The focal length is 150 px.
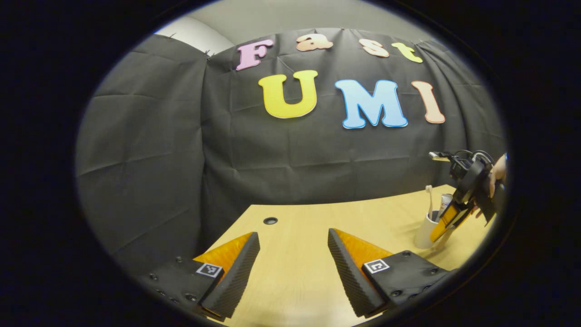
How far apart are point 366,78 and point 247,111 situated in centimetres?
76.9

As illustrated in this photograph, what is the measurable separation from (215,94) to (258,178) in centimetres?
70.9

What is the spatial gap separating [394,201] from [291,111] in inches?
30.94

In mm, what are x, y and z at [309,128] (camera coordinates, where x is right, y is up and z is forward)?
(99, 229, 741)

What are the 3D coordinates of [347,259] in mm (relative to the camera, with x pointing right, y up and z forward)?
(43, -80, 84)

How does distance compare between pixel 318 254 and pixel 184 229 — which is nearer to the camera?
pixel 318 254

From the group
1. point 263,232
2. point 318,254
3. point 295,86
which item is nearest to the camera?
point 318,254

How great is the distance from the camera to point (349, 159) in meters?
0.729

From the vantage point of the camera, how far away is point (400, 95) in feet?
2.008

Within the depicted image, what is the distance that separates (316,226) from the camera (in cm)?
53.5

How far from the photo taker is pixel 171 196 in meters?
0.624

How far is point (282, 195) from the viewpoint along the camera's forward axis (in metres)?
0.812

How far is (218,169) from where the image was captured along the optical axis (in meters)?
0.843

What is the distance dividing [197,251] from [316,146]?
1.130 m

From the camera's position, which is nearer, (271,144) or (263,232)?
(263,232)

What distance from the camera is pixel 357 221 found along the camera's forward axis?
0.524 metres

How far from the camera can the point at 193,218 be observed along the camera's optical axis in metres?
0.754

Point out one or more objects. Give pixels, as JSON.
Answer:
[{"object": "cup", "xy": [424, 233]}]
